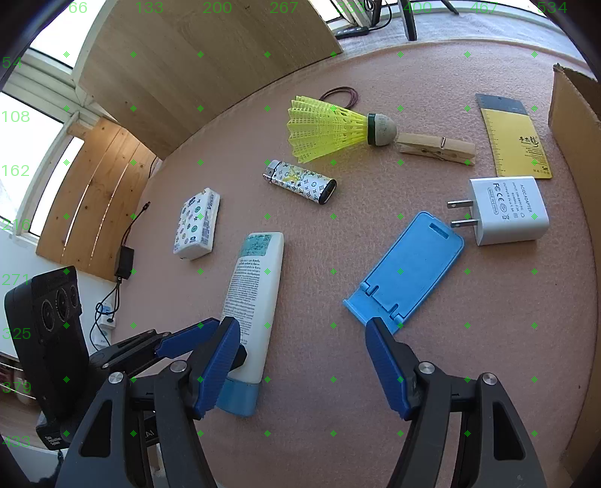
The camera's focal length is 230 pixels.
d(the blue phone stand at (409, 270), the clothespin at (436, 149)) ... 9 cm.
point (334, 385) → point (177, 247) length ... 21 cm.
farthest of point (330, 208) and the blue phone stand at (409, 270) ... Point (330, 208).
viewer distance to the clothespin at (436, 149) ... 13 cm.
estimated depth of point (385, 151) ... 16 cm.
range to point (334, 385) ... 13 cm.
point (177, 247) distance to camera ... 24 cm.
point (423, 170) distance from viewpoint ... 14 cm.
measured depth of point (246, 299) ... 16 cm.
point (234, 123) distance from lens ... 33 cm.
